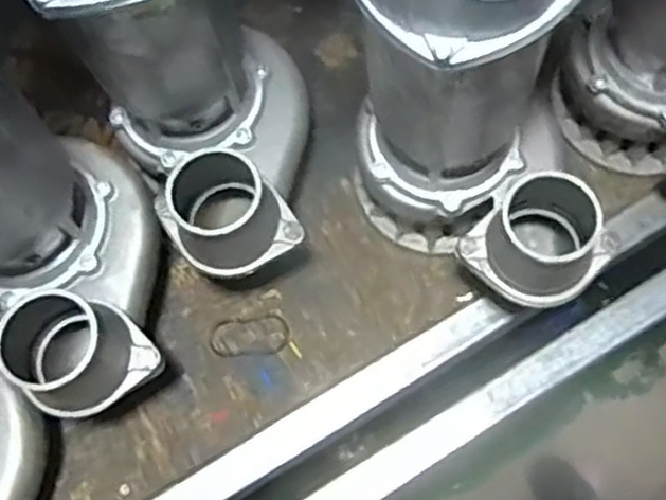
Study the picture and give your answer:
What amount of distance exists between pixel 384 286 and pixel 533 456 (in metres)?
0.79

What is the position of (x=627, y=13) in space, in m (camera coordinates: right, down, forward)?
(0.233, -0.188, 0.604)

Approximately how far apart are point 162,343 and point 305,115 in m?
0.24

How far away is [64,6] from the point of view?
0.46 metres

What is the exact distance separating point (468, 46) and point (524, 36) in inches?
1.34

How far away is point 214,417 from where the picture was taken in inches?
27.57

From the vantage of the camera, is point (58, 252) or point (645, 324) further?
point (645, 324)

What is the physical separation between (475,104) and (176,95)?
0.723 ft

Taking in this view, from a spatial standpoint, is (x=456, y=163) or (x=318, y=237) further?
(x=318, y=237)

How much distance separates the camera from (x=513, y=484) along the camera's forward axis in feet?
4.54

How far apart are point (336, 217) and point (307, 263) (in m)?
0.05

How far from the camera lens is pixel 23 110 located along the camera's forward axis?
0.56 meters

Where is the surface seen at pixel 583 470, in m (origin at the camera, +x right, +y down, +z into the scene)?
(0.452, 0.396, 1.418)

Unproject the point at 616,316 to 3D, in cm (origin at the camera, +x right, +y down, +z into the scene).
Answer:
(25.6, 5.9, 70.0)

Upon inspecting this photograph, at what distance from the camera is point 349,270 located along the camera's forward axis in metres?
0.73

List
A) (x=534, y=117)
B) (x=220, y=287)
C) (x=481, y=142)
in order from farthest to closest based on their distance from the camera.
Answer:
(x=220, y=287) > (x=534, y=117) > (x=481, y=142)

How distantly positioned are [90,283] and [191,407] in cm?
14.4

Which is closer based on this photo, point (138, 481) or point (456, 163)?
point (456, 163)

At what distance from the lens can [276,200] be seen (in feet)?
2.13

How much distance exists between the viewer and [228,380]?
70.9cm

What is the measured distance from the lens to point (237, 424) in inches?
27.49

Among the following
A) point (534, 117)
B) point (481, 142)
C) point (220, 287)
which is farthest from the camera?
point (220, 287)

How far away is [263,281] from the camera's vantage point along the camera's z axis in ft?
2.42
